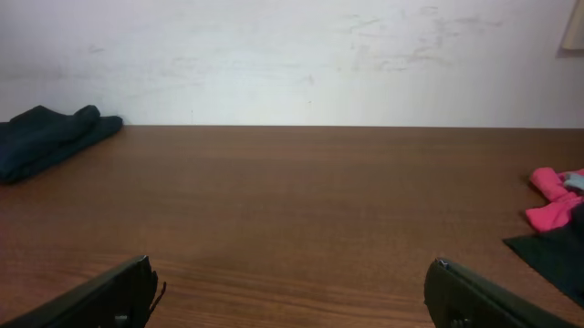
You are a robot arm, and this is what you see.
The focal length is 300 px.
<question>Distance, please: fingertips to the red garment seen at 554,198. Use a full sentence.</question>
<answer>The distance from the fingertips to the red garment seen at 554,198 is 42 cm.</answer>
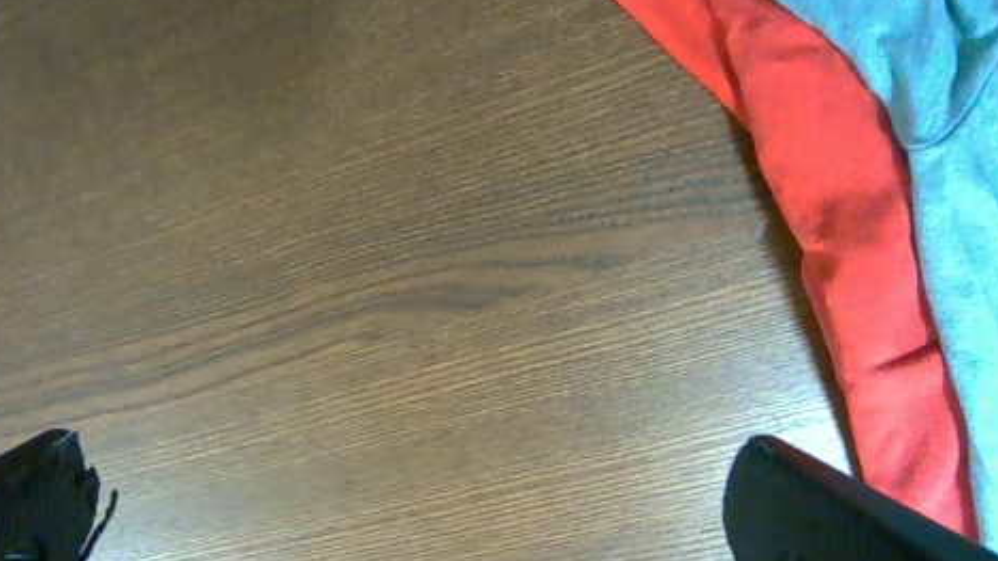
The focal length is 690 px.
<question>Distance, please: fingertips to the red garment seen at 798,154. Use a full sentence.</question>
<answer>The distance from the fingertips to the red garment seen at 798,154 is 19 cm.</answer>
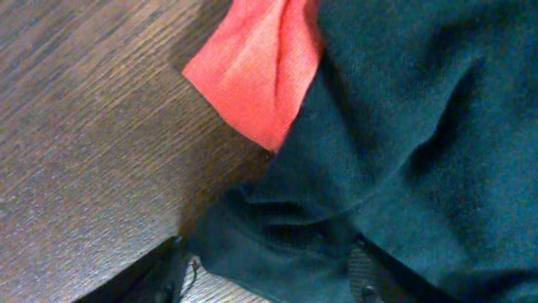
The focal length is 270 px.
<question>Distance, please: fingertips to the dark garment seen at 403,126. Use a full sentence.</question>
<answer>The distance from the fingertips to the dark garment seen at 403,126 is 6 cm.</answer>
